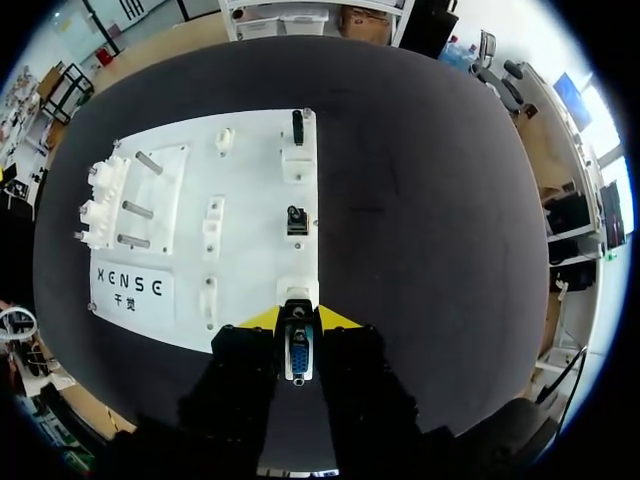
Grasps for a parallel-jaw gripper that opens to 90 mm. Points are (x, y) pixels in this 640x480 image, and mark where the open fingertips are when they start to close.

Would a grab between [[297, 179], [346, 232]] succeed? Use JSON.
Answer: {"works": false, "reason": "misses"}

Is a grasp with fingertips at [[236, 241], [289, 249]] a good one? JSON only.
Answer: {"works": false, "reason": "misses"}

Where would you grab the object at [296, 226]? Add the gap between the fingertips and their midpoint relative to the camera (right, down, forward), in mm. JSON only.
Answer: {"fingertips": [[275, 224], [320, 224]], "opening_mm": 38, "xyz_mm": [-9, -8, 178]}

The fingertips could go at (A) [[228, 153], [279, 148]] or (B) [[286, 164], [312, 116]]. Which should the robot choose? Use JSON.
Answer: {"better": "B", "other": "misses"}

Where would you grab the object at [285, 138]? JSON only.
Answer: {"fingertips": [[271, 143], [324, 142]]}

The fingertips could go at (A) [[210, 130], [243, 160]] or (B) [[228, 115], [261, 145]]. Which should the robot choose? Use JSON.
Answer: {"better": "A", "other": "misses"}

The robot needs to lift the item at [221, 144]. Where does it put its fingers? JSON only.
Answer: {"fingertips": [[210, 144], [241, 141]]}

